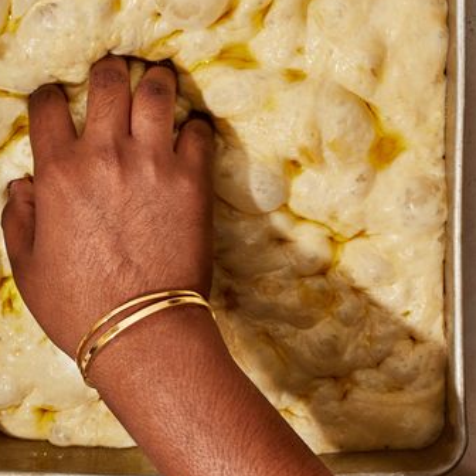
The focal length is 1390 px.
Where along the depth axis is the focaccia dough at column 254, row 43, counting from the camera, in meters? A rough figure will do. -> Roughly 0.64 meters.
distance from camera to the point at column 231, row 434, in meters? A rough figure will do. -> Roughly 0.54 meters.
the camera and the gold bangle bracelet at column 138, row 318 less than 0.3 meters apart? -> No.
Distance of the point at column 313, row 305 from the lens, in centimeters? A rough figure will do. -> Roughly 64 centimeters.
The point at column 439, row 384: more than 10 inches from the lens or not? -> Yes.
